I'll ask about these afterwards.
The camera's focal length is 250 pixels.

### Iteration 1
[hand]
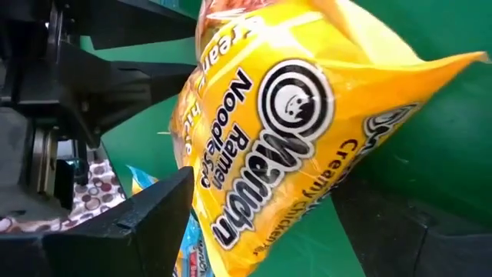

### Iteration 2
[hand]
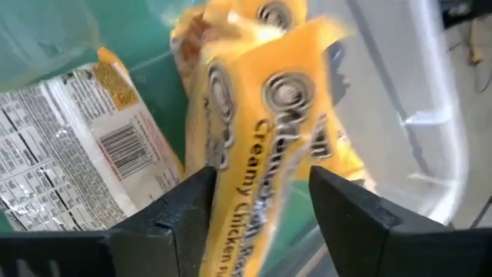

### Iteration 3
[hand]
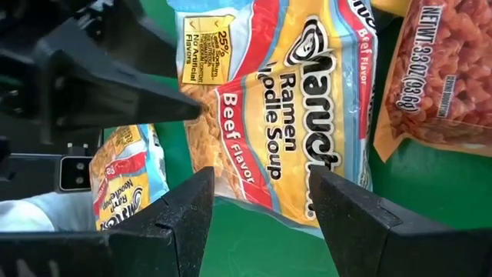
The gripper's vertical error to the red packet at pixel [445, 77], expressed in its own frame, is 4.4 cm up.
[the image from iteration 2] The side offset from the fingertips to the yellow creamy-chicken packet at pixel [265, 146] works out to 0.3 cm to the left.
